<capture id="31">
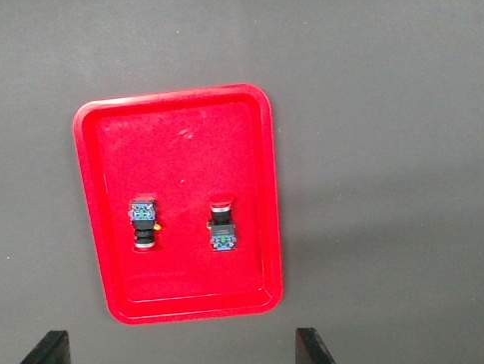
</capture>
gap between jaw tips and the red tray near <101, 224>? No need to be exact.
43 cm
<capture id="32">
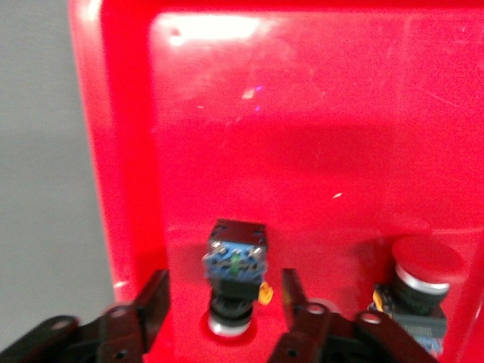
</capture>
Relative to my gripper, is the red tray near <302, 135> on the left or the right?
right
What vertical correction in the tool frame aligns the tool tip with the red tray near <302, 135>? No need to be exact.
up 9 cm
